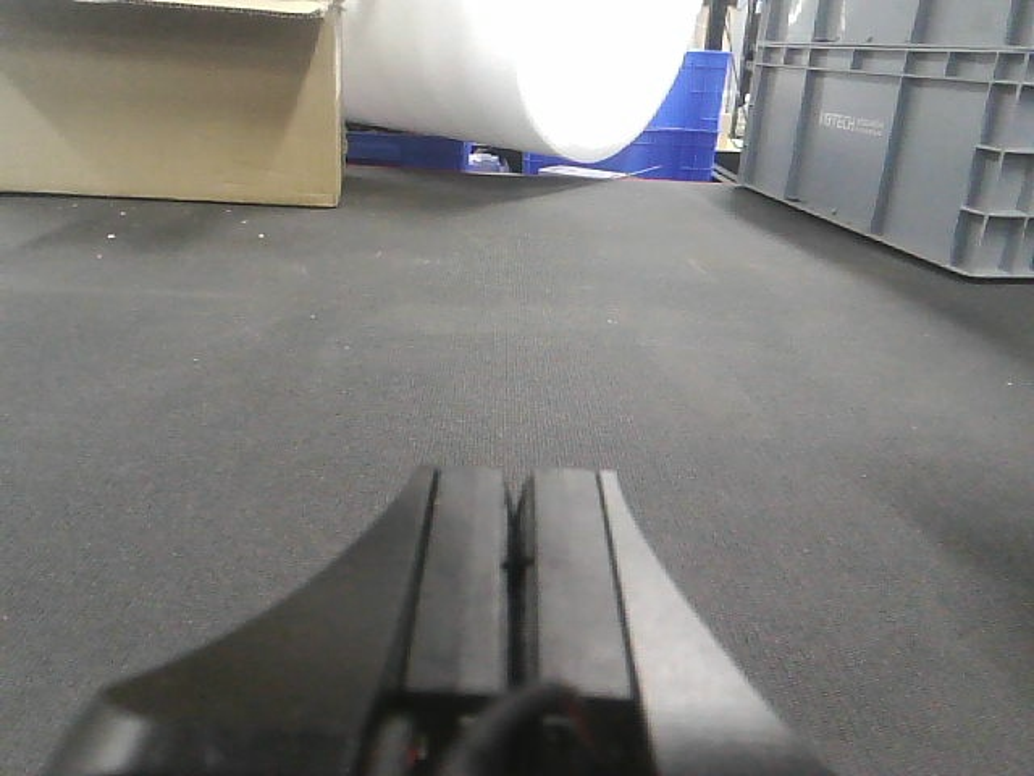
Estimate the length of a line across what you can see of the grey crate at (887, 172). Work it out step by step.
Actual size ≈ 22.1 cm
Opposite edges: (886, 242), (890, 49)
Apparent size = √((890 − 886)² + (242 − 49)²) = 193 px
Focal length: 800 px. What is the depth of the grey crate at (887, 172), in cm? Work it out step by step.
Depth = focal length × actual size / apparent size = 800 × 22.1 / 193 = 91.6 cm
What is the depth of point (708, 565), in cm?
35.0
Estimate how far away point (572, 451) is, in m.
0.440
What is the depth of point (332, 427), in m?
0.449
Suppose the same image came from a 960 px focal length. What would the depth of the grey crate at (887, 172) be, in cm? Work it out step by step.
Depth = focal length × actual size / apparent size = 960 × 22.1 / 193 = 109.9 cm
